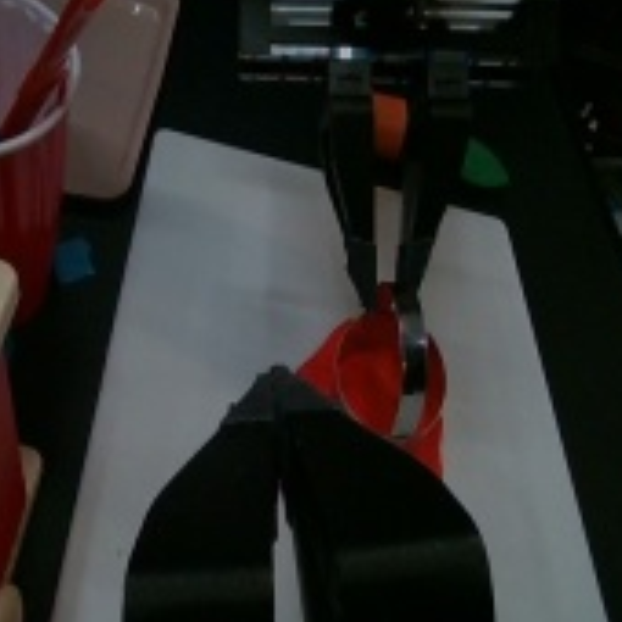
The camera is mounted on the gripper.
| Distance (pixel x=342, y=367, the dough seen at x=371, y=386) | 17 mm. |
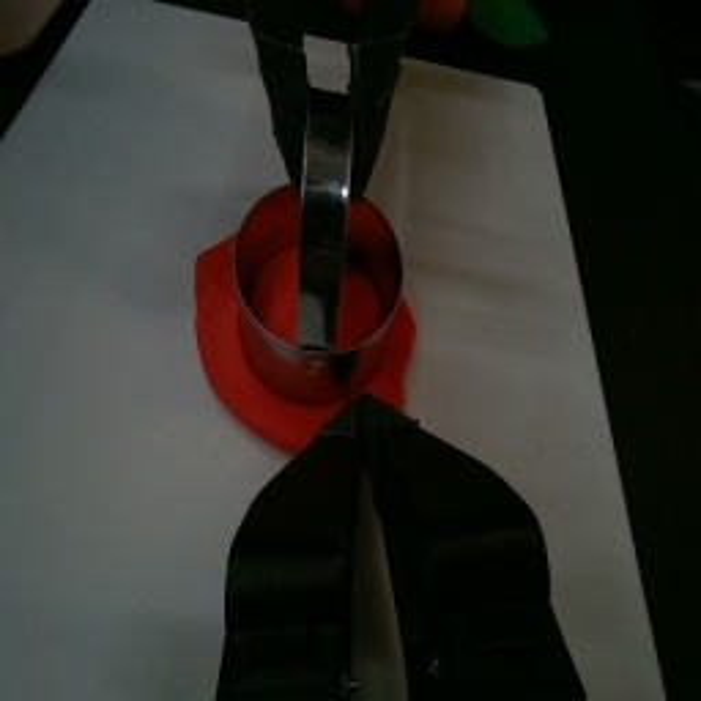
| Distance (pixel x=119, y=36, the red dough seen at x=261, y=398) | 182 mm. |
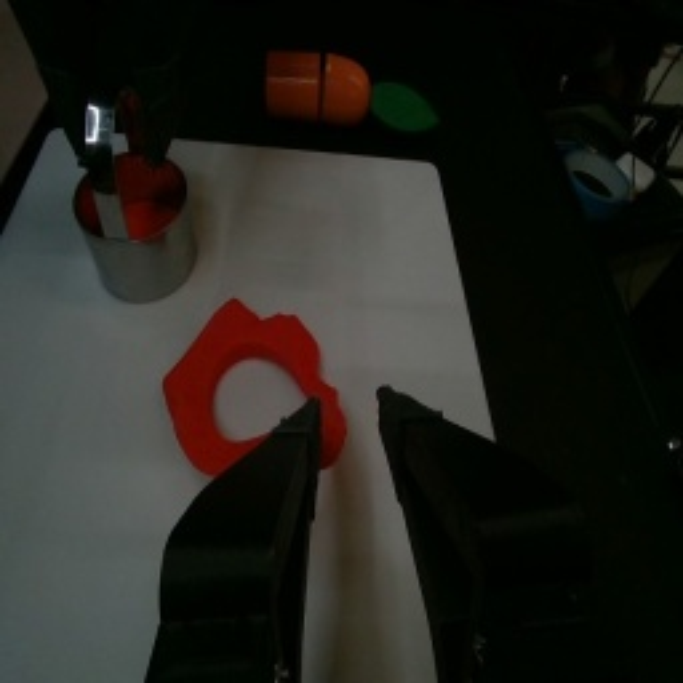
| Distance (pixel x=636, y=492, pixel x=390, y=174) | 212 mm. |
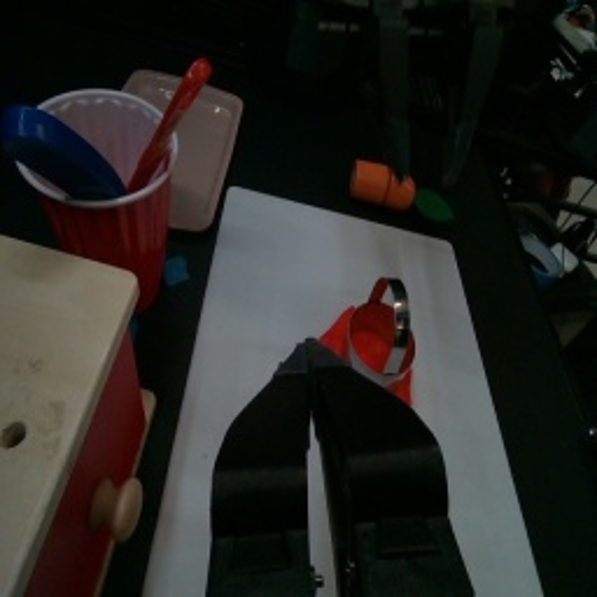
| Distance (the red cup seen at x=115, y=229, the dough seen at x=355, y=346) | 193 mm. |
